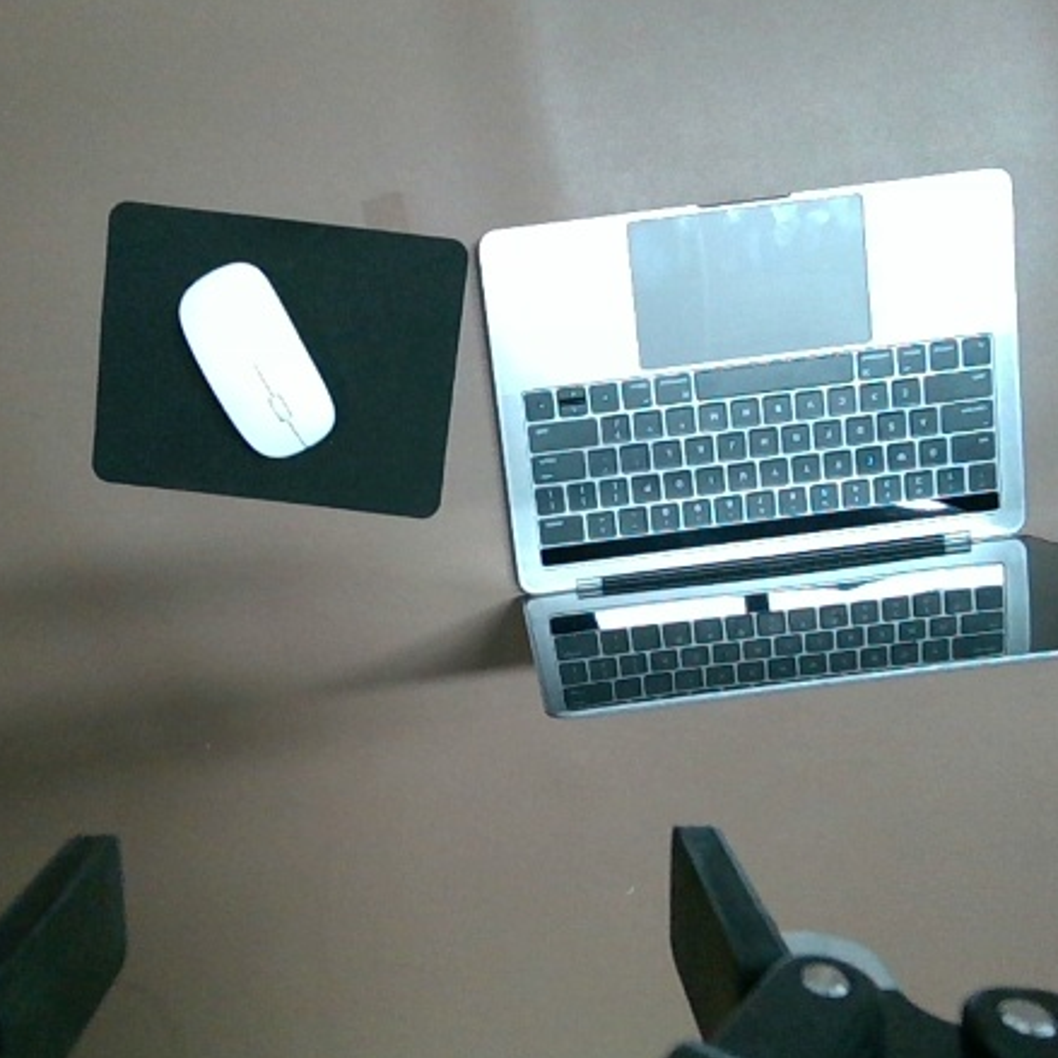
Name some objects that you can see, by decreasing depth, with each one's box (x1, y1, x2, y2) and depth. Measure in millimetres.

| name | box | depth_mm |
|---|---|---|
| silver laptop | [480, 169, 1024, 713] | 540 |
| black mouse pad | [94, 202, 468, 518] | 536 |
| white computer mouse | [178, 263, 335, 458] | 512 |

